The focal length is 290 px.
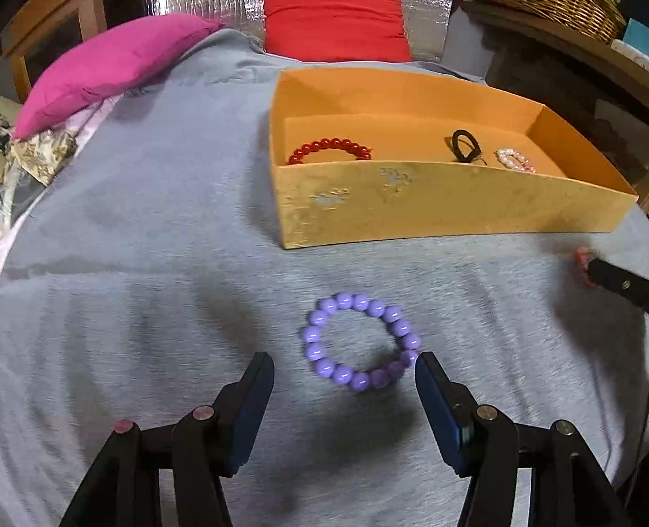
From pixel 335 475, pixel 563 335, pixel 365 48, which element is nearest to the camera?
pixel 335 475

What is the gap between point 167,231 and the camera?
7.76 inches

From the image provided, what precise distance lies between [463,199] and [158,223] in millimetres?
226

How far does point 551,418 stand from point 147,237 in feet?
1.005

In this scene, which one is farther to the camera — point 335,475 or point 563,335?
point 563,335

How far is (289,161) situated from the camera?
0.227 metres

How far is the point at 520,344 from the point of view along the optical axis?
13.5 centimetres

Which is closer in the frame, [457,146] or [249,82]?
[457,146]

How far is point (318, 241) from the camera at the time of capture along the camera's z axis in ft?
0.579

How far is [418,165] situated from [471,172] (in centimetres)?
3.4

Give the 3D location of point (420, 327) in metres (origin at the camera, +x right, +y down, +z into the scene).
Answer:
(0.053, 0.035, 0.147)

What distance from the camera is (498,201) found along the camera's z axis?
160mm

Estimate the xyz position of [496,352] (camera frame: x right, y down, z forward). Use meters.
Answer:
(0.098, 0.050, 0.134)

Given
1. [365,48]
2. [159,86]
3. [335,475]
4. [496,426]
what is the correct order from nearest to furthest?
1. [496,426]
2. [335,475]
3. [159,86]
4. [365,48]

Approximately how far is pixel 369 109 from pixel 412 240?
0.649 ft

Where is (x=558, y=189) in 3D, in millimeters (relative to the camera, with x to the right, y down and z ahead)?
(168, -58, 149)

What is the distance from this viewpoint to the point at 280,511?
0.094m

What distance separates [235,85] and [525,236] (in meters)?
0.474

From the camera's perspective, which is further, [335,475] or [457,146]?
[457,146]

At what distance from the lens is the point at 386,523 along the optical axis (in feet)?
0.293

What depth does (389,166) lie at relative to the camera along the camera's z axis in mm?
136

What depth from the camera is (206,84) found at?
396 mm

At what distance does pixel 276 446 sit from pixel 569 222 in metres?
0.280
